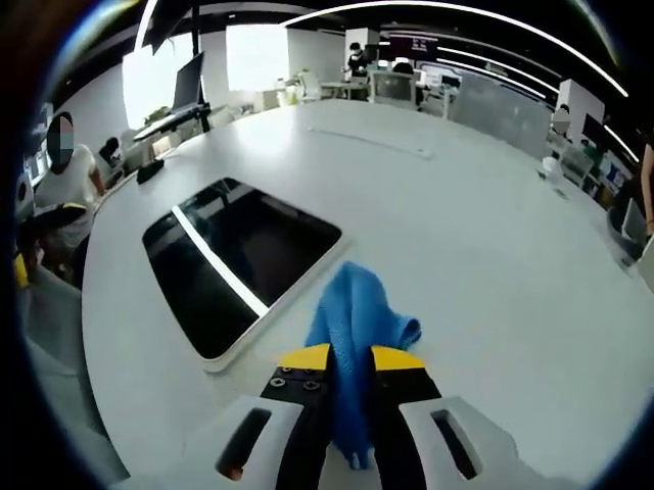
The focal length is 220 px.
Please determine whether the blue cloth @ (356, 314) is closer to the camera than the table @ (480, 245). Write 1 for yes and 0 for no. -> 1
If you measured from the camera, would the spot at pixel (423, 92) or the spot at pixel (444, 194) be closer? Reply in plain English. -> The spot at pixel (444, 194), I think.
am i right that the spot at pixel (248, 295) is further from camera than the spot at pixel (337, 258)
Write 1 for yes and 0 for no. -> 0
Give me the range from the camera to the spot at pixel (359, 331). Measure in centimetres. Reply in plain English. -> I'd estimate 11 cm.
